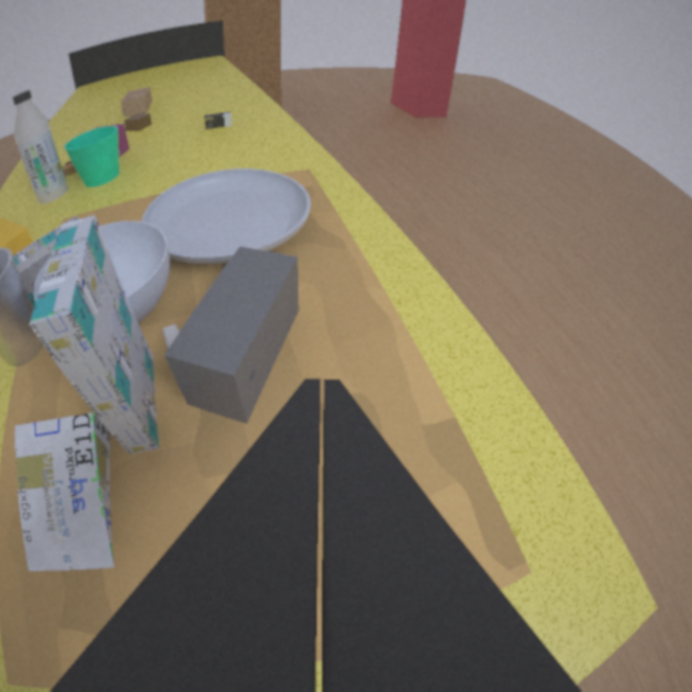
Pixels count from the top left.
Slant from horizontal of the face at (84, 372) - 90°
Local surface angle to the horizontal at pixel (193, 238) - 0°
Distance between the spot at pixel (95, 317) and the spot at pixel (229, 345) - 9cm
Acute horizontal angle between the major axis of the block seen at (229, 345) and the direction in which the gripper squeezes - 74°
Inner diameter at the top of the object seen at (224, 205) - 19cm
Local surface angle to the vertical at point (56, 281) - 90°
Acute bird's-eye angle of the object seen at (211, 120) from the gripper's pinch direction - 15°
